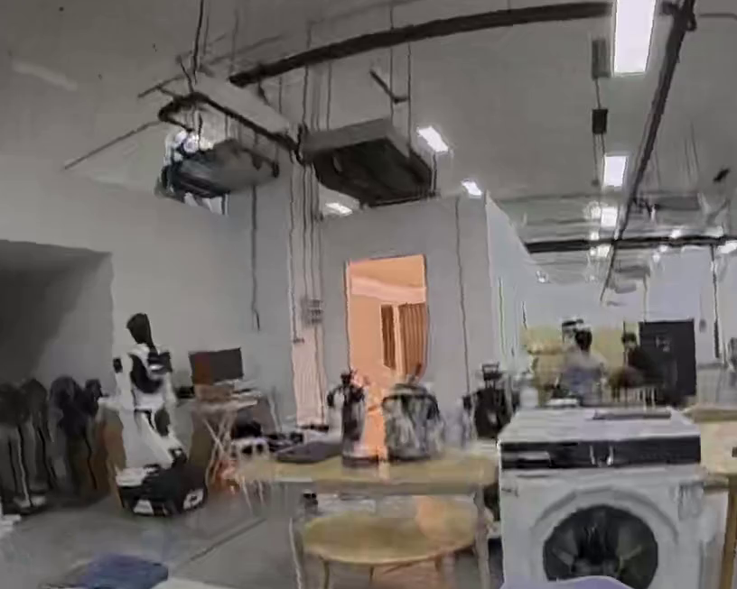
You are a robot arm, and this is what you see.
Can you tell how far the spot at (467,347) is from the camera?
Approximately 250.2 inches.
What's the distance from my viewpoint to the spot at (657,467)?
That's 46.2 inches.
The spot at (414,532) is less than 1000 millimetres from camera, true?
nope
